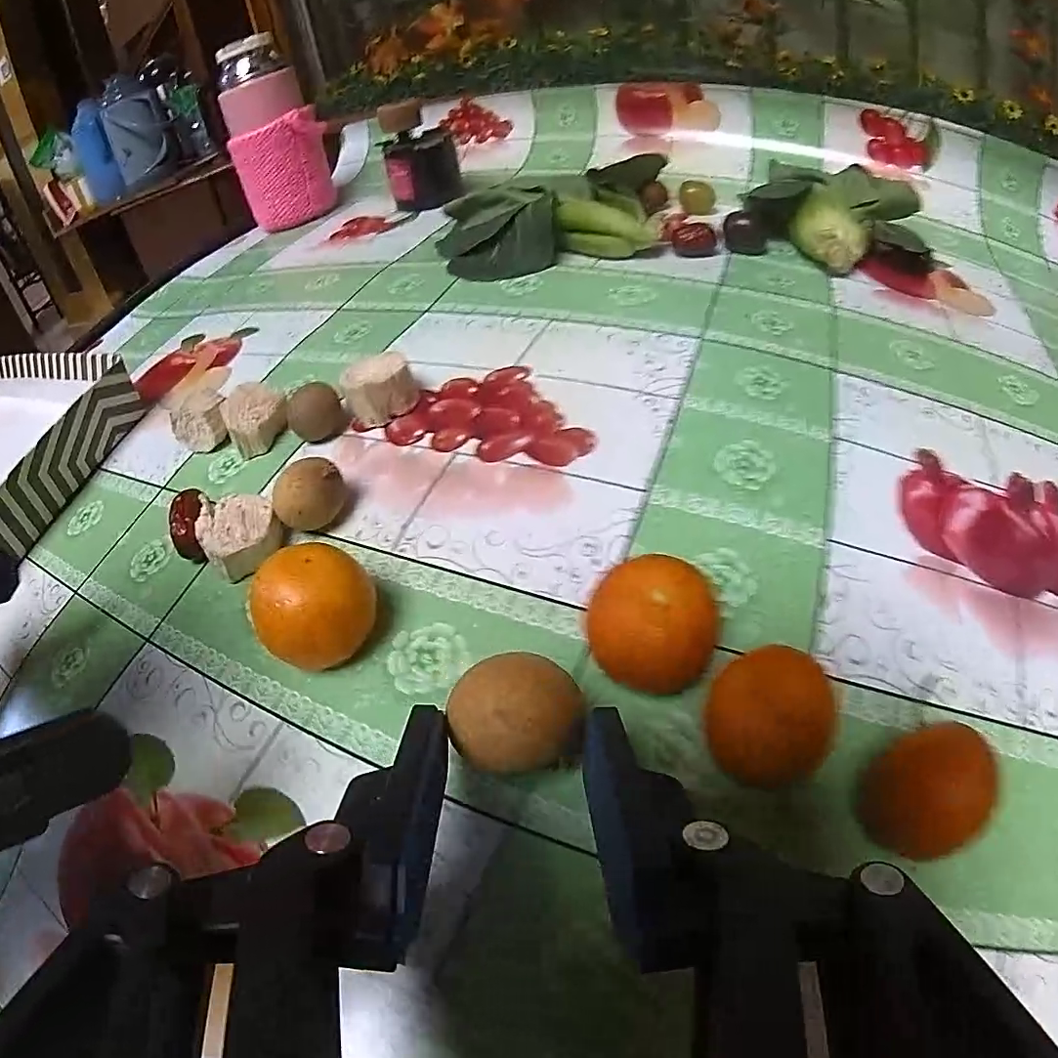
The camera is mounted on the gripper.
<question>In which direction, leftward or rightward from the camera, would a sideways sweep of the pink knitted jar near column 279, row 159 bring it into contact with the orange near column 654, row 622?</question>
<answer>rightward</answer>
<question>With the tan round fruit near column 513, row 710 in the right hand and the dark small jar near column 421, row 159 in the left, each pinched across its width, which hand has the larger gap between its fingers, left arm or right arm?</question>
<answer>left arm</answer>
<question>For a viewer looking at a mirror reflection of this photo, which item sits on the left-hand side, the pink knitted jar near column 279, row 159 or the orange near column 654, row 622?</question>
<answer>the orange</answer>
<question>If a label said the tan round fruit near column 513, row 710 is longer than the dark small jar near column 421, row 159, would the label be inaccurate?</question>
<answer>yes</answer>
